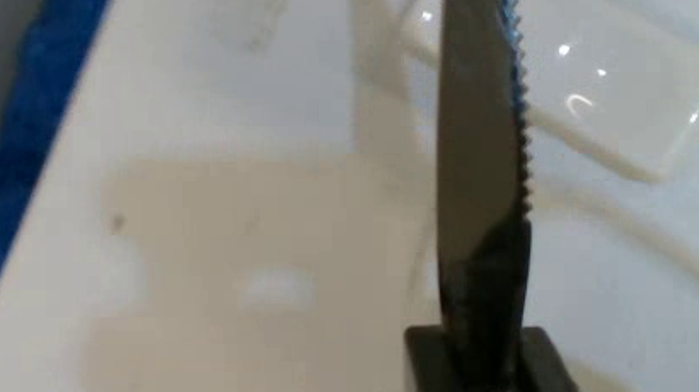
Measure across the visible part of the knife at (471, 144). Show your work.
Actual size ≈ 1.4 cm
Endpoints: (437, 144), (525, 144)
Apparent size = 525 − 437 = 88 px
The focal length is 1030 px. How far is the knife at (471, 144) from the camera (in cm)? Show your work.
Distance from the camera = focal length × actual size / apparent size = 1030 × 1.4 / 88 = 16.4 cm
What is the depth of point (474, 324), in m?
0.163
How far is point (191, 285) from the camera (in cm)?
29.0
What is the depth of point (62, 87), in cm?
51.2
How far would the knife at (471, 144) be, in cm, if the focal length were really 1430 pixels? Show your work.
Distance from the camera = focal length × actual size / apparent size = 1430 × 1.4 / 88 = 22.7 cm
